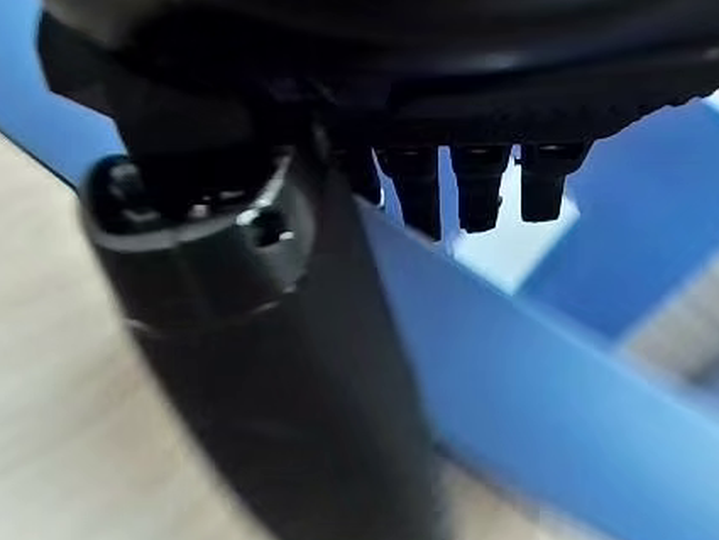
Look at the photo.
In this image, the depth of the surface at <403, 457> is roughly 74 mm.
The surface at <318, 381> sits 62 mm from the camera.
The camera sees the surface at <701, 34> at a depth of 45 mm.
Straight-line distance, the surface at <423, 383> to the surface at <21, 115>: 100 mm.
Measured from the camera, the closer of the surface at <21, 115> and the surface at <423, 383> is the surface at <423, 383>.
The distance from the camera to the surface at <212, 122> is 57 mm.
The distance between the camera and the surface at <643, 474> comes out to 93 mm.
